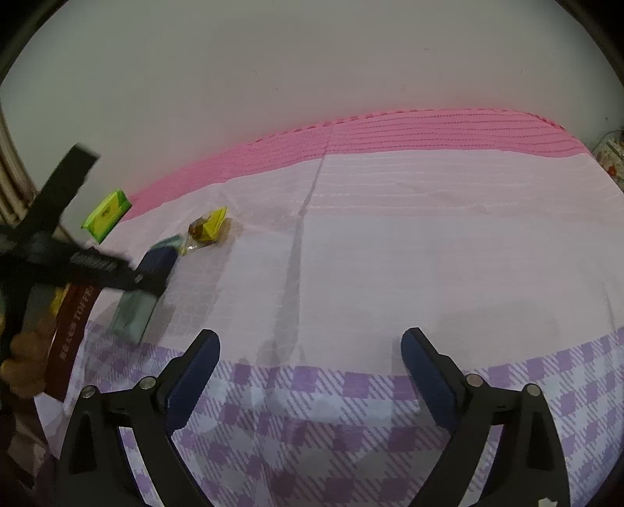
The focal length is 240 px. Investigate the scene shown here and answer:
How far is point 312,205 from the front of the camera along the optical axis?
216mm

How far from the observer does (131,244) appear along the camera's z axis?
31.3cm

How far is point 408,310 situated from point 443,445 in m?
0.078

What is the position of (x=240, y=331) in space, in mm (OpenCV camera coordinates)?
(-47, 44, 150)

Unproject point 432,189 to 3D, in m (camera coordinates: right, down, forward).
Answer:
(0.110, -0.069, 0.190)

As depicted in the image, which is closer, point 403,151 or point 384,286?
point 384,286

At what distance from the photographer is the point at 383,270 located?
14.9 cm

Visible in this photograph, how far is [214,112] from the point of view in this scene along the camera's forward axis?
0.376 m

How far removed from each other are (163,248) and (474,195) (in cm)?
32.1

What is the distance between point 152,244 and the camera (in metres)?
0.280

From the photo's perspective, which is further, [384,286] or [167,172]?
[167,172]

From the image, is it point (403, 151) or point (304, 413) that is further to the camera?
point (403, 151)

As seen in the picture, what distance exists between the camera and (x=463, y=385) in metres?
0.062

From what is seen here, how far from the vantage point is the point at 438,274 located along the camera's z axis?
13.6 centimetres

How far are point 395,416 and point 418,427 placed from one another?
1.3 cm

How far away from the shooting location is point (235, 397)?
120 millimetres

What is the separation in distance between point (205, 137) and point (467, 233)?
49.6cm

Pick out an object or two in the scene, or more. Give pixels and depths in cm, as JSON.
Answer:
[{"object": "pale wall", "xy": [312, 70], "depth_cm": 30.6}]
